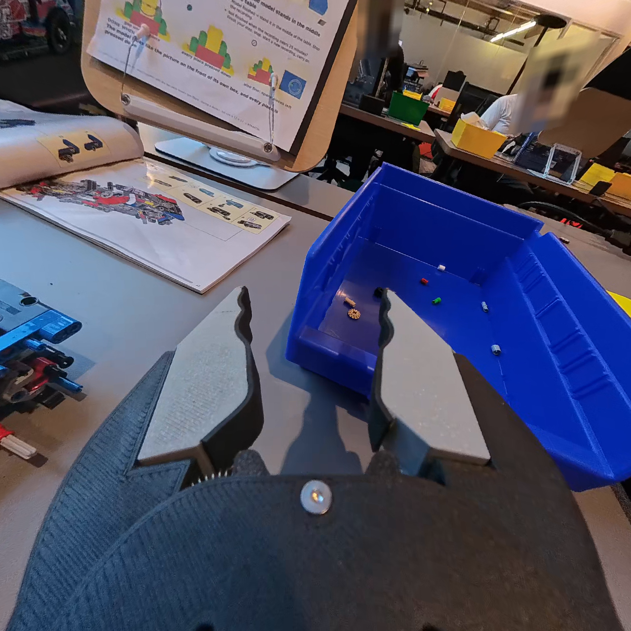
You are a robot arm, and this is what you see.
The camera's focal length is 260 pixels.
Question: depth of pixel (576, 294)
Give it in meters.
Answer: 0.226

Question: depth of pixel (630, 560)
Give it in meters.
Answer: 0.169

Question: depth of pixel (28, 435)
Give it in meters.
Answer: 0.139

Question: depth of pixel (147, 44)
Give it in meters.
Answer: 0.341

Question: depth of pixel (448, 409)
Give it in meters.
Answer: 0.071

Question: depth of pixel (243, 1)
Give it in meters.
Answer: 0.331

